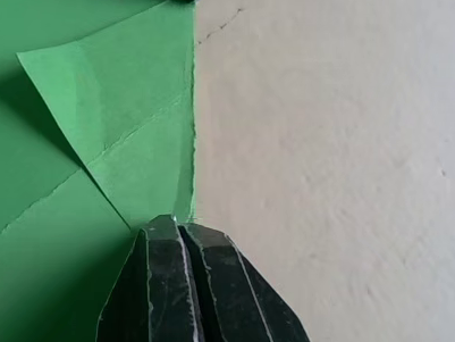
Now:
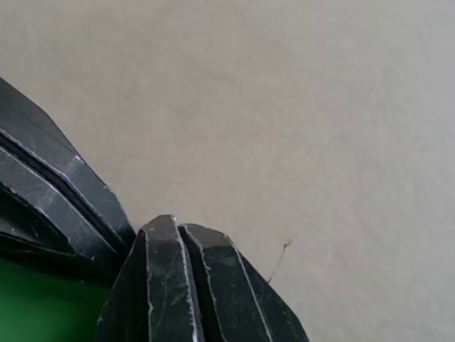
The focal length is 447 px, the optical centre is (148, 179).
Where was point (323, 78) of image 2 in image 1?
out of view
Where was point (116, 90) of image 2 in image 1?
out of view
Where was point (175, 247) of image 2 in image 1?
on the gripper
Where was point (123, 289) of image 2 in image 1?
on the gripper
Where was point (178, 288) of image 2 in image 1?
on the gripper
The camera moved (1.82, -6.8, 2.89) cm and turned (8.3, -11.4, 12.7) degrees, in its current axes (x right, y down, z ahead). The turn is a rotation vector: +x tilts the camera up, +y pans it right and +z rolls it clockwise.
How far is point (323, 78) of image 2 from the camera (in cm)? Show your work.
Same point in image 1: out of view, so can't triangulate
Estimated depth: about 13.4 cm
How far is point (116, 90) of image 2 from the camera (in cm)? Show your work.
Same point in image 1: out of view, so can't triangulate
Estimated depth: about 13.4 cm
